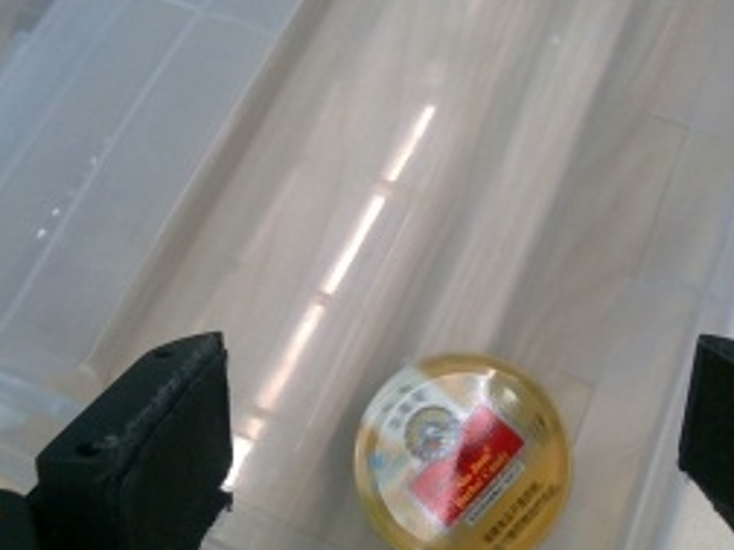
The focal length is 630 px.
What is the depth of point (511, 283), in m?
0.252
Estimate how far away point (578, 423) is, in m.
0.234
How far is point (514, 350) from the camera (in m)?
0.243
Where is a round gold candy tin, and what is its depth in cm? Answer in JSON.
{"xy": [458, 443], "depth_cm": 22.3}
